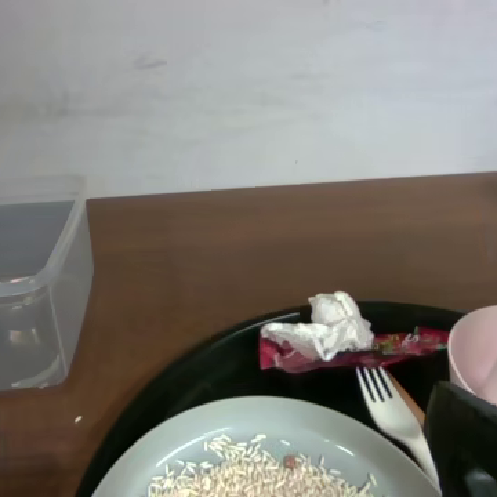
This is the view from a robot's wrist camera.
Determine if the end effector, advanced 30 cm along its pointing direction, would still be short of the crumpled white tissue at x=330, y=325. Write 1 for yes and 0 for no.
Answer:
0
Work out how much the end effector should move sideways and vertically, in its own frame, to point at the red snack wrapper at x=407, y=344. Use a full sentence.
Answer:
To line the gripper up with the red snack wrapper at x=407, y=344 in its own frame, it should move 13.5 cm to the right and 12.3 cm down.
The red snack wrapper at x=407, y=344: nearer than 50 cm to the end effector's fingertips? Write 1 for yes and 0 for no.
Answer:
1
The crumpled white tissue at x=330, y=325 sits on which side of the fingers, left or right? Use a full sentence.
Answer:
For alignment with the crumpled white tissue at x=330, y=325, the direction of travel is right.
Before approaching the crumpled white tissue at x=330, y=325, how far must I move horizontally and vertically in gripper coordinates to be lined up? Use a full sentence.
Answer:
The alignment correction needed for the crumpled white tissue at x=330, y=325 in the gripper's own frame is 8.3 cm to the right and 11.5 cm down.
